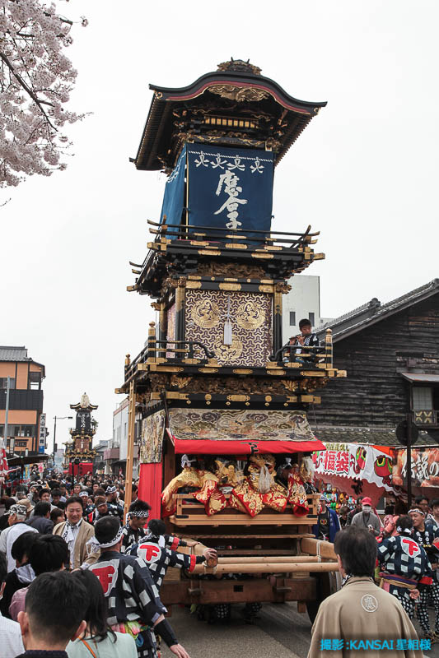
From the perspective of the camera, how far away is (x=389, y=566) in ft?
29.8

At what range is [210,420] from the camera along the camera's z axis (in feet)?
43.5

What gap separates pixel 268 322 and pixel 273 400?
220cm

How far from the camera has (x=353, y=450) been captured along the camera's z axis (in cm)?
1808

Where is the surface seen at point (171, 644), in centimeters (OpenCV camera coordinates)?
(-39, 258, 520)

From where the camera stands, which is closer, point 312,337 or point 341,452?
point 312,337

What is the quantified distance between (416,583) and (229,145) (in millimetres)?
10984

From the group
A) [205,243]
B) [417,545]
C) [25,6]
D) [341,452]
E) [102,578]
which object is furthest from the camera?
[341,452]

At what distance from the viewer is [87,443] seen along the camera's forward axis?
62719mm

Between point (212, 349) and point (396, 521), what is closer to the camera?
point (396, 521)

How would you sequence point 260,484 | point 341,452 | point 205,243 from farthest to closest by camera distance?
1. point 341,452
2. point 205,243
3. point 260,484

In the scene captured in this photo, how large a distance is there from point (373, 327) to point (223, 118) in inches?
577

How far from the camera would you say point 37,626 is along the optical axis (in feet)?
9.90

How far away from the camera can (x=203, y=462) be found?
40.9 ft

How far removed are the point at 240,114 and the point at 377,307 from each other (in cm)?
1886

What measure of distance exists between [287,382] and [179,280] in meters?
3.37

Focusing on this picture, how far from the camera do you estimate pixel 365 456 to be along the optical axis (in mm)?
17438

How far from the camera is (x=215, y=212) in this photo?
50.9 feet

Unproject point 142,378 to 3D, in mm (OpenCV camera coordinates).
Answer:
(-1686, 1097, 14008)

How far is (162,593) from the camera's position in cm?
975

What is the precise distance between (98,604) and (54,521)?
7.87 metres

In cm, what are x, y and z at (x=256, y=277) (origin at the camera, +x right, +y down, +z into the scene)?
(88, -122, 1509)

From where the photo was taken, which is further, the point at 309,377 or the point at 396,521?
the point at 309,377
